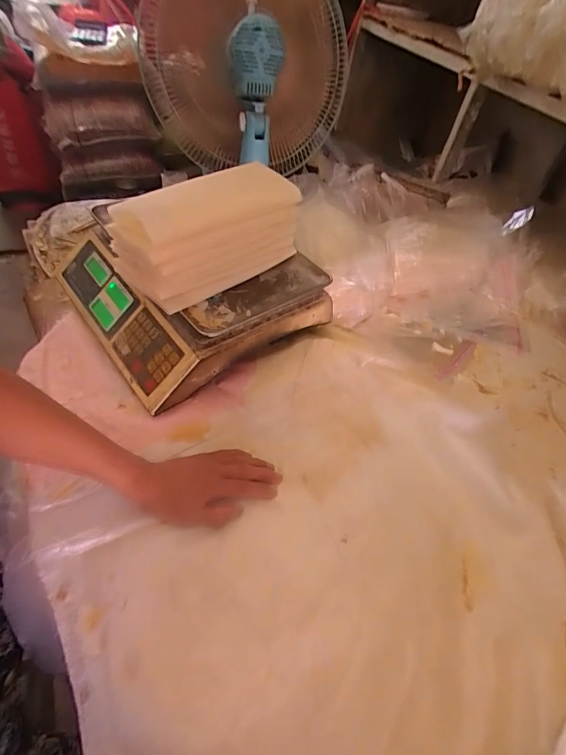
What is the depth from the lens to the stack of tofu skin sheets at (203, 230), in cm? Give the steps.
Edges: (113, 264), (300, 204)
Real size across the view ≈ 27.6 cm
Size in pixels = √((300 − 113)² + (264 − 204)²) = 196 px
Focal length ≈ 380 px
Depth = focal length × real size / size in pixels = 380 × 27.6 / 196 = 53.5 cm
